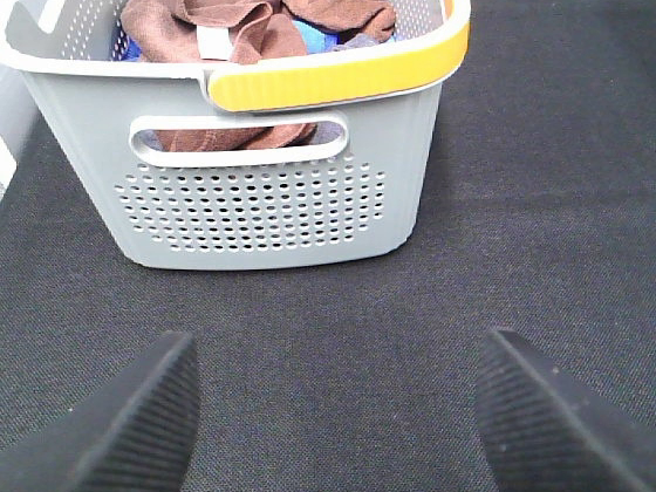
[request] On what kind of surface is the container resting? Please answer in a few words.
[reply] A dark, woven fabric-like surface
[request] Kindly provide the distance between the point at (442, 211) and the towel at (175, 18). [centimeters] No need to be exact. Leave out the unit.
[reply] 27
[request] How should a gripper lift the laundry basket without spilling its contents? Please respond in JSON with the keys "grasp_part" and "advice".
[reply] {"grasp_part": "handle", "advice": "Grasp the handle securely, lift slowly and keep the basket level so that the fabric items remain inside."}
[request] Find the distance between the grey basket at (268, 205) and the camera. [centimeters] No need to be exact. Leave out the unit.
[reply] 36
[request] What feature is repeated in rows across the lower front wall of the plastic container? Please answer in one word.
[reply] Holes
